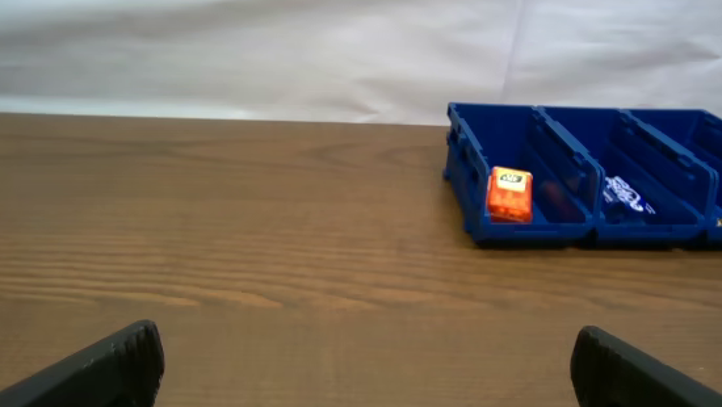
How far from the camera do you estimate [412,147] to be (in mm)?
560

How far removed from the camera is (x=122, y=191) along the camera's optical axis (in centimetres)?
44.7

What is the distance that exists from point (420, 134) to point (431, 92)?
6.0 centimetres

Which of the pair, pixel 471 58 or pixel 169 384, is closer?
pixel 169 384

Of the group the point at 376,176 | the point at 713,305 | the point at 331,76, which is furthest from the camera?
the point at 331,76

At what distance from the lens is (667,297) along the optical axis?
34.9cm

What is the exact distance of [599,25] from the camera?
1.770 feet

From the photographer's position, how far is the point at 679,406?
64 mm

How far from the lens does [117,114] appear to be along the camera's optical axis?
608 mm

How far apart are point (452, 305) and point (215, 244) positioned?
211 millimetres

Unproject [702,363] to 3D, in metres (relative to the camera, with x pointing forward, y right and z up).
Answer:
(0.298, 0.238, -0.111)

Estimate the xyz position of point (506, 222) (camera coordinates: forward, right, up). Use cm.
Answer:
(38.4, 13.1, -1.7)

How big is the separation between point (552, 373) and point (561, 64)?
0.435 meters

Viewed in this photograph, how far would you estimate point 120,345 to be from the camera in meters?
0.085

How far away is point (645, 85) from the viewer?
58.9 cm

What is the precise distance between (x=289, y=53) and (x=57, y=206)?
325mm

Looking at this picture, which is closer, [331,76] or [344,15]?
[344,15]

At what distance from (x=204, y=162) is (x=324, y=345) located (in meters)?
0.300

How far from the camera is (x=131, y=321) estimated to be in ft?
1.010

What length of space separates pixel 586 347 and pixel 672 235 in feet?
1.201

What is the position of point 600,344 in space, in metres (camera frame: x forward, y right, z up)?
(0.085, 0.047, -0.028)

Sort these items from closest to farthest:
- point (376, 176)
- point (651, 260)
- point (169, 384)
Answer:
point (169, 384) → point (651, 260) → point (376, 176)

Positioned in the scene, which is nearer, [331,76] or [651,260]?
[651,260]
